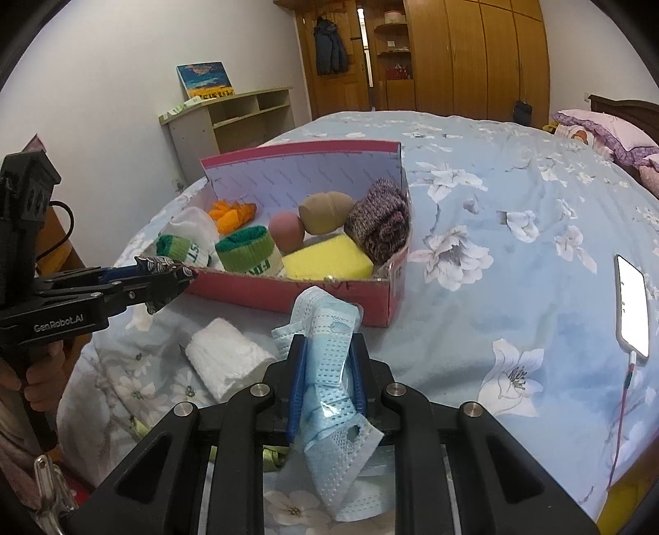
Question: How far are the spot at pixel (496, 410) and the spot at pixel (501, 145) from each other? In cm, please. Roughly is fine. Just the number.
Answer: 76

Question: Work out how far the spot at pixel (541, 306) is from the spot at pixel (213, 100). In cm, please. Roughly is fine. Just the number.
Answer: 161

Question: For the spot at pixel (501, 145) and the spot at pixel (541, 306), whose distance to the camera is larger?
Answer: spot at pixel (501, 145)

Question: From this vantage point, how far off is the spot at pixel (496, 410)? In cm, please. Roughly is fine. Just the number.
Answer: 12

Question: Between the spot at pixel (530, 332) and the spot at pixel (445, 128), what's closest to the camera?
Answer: spot at pixel (530, 332)

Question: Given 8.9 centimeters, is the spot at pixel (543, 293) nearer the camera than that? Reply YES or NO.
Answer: NO

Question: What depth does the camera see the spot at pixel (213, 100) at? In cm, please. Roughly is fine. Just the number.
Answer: 107

